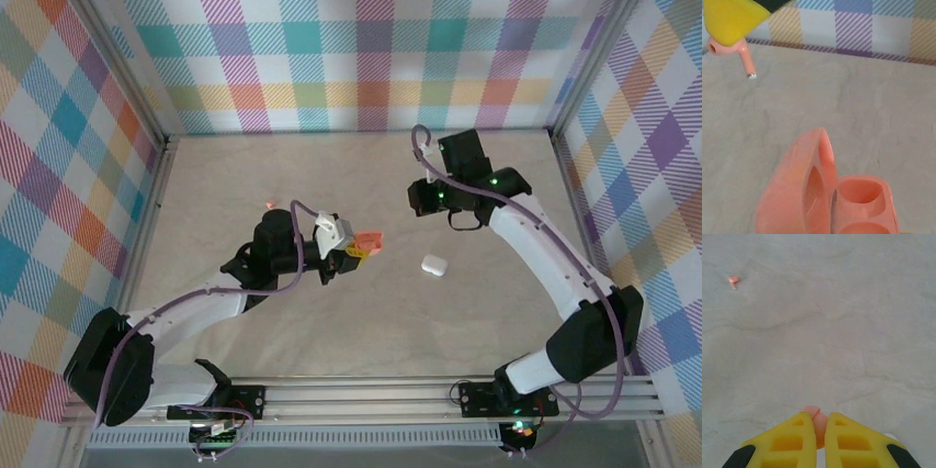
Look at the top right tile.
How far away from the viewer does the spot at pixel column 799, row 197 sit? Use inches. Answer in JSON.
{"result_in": 2.4}

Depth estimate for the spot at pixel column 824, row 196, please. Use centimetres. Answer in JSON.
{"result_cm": 8.9}

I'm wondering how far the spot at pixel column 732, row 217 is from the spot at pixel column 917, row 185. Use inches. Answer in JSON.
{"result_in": 8.9}

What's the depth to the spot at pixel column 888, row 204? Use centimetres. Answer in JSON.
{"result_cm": 9.2}

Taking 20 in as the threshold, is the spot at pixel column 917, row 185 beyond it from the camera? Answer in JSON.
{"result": false}

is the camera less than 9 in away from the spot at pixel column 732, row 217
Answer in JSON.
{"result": false}

